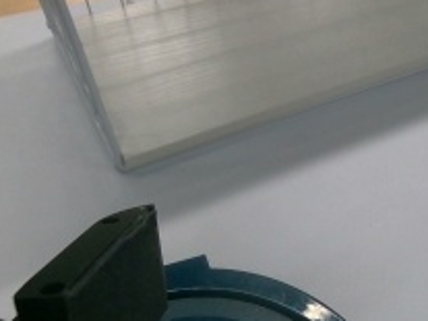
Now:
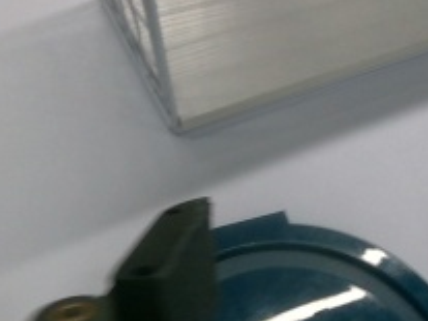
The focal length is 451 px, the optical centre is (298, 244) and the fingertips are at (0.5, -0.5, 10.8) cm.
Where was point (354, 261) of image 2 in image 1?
[277, 309]
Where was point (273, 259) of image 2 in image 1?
[190, 308]
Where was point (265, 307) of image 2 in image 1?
out of view
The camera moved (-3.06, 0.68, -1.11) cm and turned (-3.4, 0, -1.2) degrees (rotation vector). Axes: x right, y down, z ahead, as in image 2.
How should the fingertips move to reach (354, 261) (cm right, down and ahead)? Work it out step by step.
Match in image 1: (277, 309)
Lens distortion: small
Corrected for the turn = (277, 309) rotated by (3.4, 0, 1.2) degrees = (276, 281)
Parallax in x = 276 - 354 = -78 px
Pixels from centre = 276 - 298 = -22 px
Depth = (focal length * move right - pixels from centre * move ahead) / parallax = (451 * (-3.06) - (-22) * (-1.11)) / (-78) = (-1380.06 - 24.42) / (-78) = -1404.48 / (-78) = 18.0 cm
Right of the camera = (x - centre x) * depth / focal length = (354 - 298) * 18.0 / 451 = 2.2 cm
Down from the camera = (y - centre y) * depth / focal length = (261 - 244) * 18.0 / 451 = 0.7 cm
Offset = (right, down, depth) - fingertips = (2.2, 0.7, 18.0) - (0.5, -0.5, 10.8) = (1.7, 1.2, 7.2) cm
If I closed now, would that point be between the fingertips? no
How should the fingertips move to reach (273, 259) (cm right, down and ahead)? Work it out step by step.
Match in image 1: (190, 308)
Lens distortion: small
Corrected for the turn = (190, 308) rotated by (3.4, 0, 1.2) degrees = (190, 279)
Parallax in x = 190 - 273 = -83 px
Pixels from centre = 190 - 298 = -108 px
Depth = (focal length * move right - pixels from centre * move ahead) / parallax = (451 * (-3.06) - (-108) * (-1.11)) / (-83) = (-1380.06 - 119.88) / (-83) = -1499.94 / (-83) = 18.1 cm
Right of the camera = (x - centre x) * depth / focal length = (273 - 298) * 18.1 / 451 = -1.0 cm
Down from the camera = (y - centre y) * depth / focal length = (259 - 244) * 18.1 / 451 = 0.6 cm
Offset = (right, down, depth) - fingertips = (-1.0, 0.6, 18.1) - (0.5, -0.5, 10.8) = (-1.5, 1.1, 7.3) cm
If I closed now, would that point be between the fingertips? no
